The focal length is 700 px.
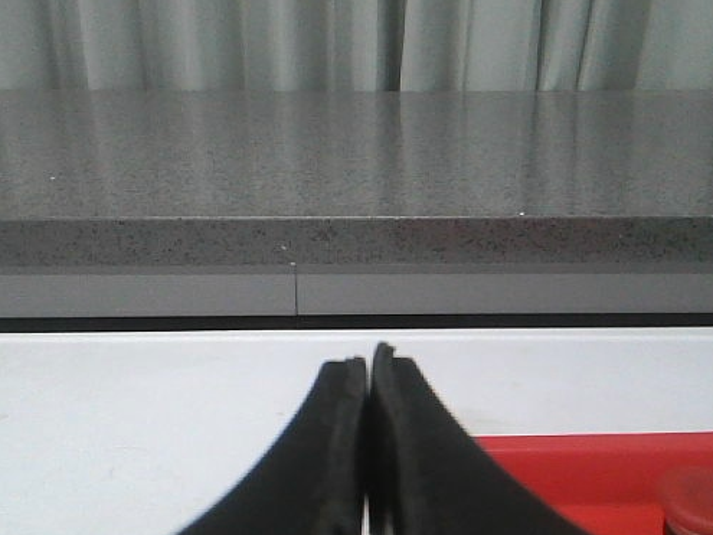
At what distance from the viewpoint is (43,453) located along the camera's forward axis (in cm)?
43.6

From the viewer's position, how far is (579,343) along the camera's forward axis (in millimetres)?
549

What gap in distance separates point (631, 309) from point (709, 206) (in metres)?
0.100

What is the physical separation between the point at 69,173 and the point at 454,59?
0.601 meters

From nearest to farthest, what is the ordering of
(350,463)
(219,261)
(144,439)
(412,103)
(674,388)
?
(350,463), (144,439), (674,388), (219,261), (412,103)

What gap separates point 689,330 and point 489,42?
59.2 cm

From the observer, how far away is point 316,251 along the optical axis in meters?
0.550

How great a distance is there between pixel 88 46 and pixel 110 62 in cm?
4.2

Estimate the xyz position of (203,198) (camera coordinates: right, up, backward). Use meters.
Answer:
(-0.127, 0.058, -0.587)

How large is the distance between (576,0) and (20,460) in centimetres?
91.8

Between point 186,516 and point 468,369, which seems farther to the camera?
point 468,369

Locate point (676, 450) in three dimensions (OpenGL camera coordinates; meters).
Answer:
(0.172, -0.098, -0.383)

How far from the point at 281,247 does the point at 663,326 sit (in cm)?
32.0

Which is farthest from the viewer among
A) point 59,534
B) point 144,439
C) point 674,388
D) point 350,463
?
point 674,388

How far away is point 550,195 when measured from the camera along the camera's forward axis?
58.5 centimetres

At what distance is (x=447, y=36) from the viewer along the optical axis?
1029mm

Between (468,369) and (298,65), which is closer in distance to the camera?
(468,369)

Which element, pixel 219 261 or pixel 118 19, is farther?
pixel 118 19

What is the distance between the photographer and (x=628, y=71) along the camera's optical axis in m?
1.032

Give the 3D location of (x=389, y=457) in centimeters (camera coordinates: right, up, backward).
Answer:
(0.4, -2.5, -9.4)

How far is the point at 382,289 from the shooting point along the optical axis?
1.875 ft

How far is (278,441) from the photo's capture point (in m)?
0.093

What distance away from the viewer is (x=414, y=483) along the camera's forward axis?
0.263 feet
